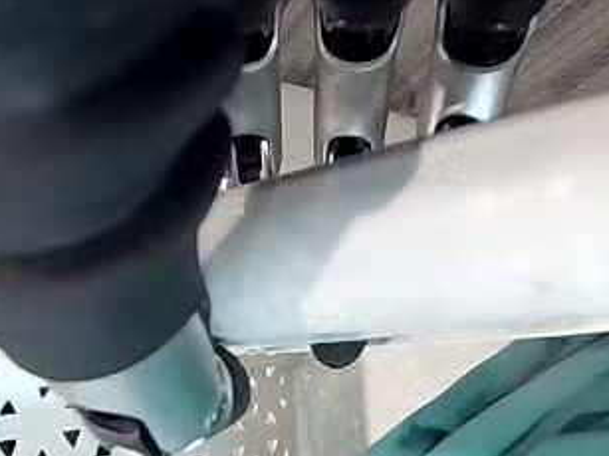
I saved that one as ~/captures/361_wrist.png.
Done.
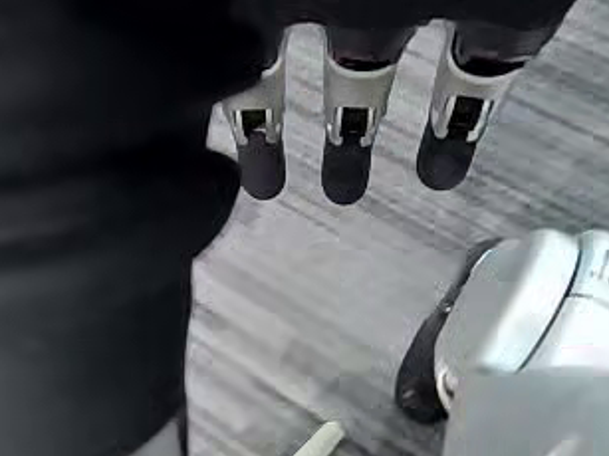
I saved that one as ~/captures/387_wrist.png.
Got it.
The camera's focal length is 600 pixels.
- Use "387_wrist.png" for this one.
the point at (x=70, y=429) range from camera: 0.06 m
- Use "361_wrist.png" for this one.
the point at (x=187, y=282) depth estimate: 0.07 m
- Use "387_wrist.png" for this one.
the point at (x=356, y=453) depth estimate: 0.59 m
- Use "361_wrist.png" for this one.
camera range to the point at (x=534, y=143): 0.08 m
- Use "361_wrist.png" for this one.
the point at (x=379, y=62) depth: 0.11 m
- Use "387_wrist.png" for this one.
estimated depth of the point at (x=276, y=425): 0.61 m
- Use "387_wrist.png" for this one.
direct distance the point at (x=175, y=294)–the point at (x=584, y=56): 0.57 m
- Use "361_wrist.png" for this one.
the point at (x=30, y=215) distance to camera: 0.05 m
